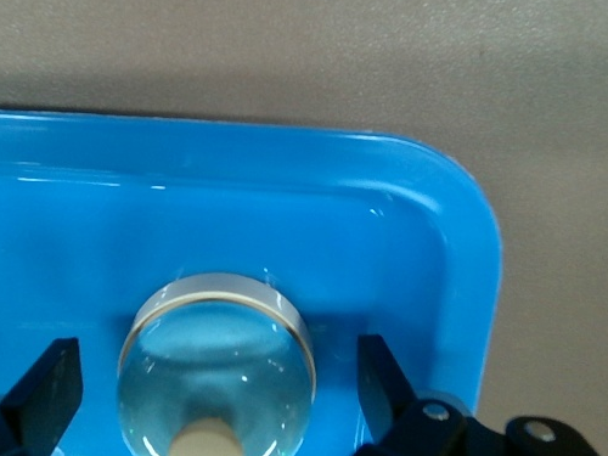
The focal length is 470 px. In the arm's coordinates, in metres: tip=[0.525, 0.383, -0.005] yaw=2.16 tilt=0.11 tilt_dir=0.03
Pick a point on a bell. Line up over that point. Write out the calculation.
Bell: at (218, 365)
Where the gripper would land: (218, 344)
Offset right in the picture ≈ 0.004 m
Offset up in the picture ≈ 0.015 m (measured parallel to the ground, though from here the point appears below the landing spot)
Picture right, in the arm's axes = (cos(yaw), sin(yaw)) = (cos(2.16), sin(2.16)) = (-0.556, 0.831)
Picture up, in the arm's axes = (-sin(yaw), cos(yaw)) = (-0.831, -0.556)
Move = offset right * picture right + offset up * picture up = 0.004 * (-0.556, 0.831) + 0.015 * (-0.831, -0.556) = (-0.015, -0.005) m
New position = tip + move = (0.525, 0.383) + (-0.015, -0.005) = (0.510, 0.378) m
Distance to move = sqrt((-0.015)^2 + (-0.005)^2) = 0.016 m
Lined up already (within 0.02 m)? 0.016 < 0.02, so yes
